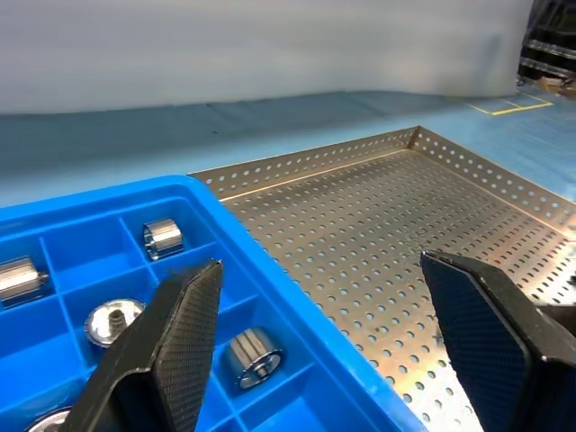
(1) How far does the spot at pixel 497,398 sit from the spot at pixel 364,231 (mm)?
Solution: around 318 mm
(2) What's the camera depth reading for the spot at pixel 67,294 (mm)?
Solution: around 201 mm
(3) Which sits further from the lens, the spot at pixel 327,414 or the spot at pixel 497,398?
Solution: the spot at pixel 327,414
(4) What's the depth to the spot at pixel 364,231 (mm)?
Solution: around 384 mm
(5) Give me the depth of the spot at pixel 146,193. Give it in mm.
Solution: around 261 mm
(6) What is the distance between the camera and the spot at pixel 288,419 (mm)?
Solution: around 200 mm
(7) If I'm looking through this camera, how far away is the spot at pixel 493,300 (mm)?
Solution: around 73 mm
